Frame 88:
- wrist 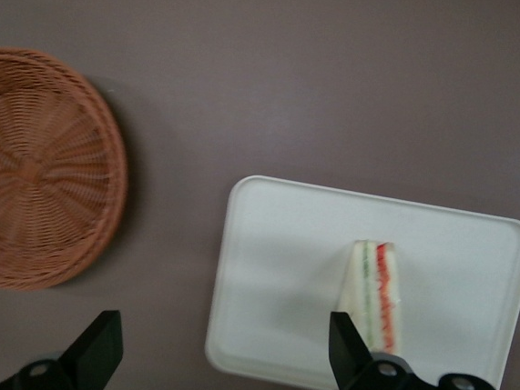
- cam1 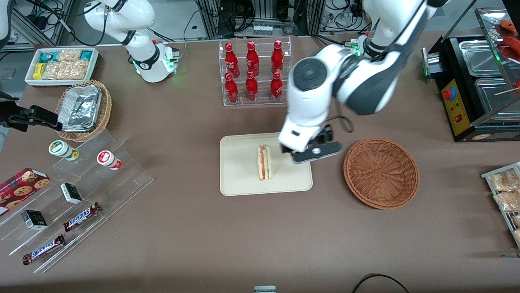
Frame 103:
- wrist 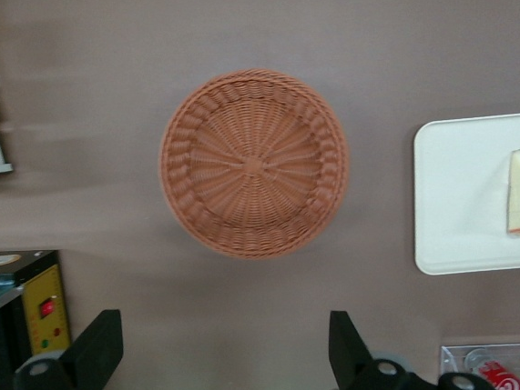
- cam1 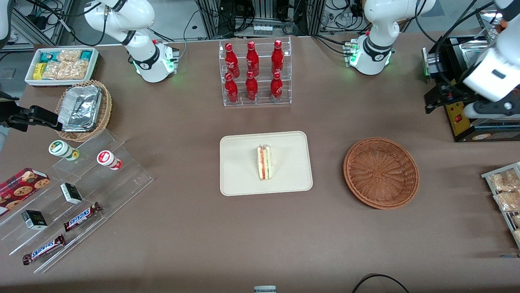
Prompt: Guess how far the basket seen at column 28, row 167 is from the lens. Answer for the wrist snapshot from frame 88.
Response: About 456 millimetres

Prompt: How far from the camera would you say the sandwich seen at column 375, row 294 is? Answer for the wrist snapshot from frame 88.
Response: About 416 millimetres

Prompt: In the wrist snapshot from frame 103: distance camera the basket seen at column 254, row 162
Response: About 583 millimetres

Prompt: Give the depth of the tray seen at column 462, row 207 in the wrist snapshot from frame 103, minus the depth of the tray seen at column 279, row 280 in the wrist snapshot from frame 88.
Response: 145 millimetres

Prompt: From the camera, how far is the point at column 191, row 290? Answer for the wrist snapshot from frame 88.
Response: About 470 millimetres

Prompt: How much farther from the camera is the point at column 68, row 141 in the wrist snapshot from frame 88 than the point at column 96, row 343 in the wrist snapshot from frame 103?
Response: 326 millimetres

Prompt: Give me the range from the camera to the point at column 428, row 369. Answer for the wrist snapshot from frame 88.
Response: About 454 millimetres

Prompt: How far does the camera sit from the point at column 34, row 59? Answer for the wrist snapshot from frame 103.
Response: About 576 millimetres

